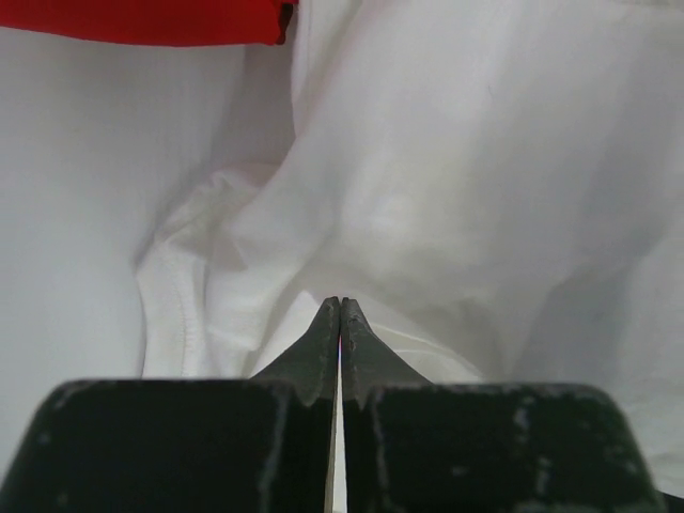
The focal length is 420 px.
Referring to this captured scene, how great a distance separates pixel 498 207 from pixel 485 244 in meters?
0.016

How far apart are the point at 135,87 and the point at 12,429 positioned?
0.232m

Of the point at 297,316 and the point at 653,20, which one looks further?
the point at 297,316

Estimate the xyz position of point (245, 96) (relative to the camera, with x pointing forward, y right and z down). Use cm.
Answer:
(17.3, -4.1, -6.8)

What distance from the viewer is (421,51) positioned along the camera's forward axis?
5.87 inches

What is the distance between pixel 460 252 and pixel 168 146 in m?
0.138

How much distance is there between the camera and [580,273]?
17.5 cm

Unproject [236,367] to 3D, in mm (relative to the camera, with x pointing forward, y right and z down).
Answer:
(215, -56, 57)

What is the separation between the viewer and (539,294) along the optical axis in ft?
0.596

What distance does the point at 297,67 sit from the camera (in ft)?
0.504

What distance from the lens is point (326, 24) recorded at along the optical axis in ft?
0.483

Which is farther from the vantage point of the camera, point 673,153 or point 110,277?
point 110,277

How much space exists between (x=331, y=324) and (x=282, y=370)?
0.110 feet

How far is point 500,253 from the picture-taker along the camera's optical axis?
6.98 inches

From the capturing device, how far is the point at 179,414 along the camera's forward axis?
3.2 cm

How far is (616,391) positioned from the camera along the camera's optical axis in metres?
0.195

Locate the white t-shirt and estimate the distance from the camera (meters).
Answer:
(449, 182), 0.170 meters
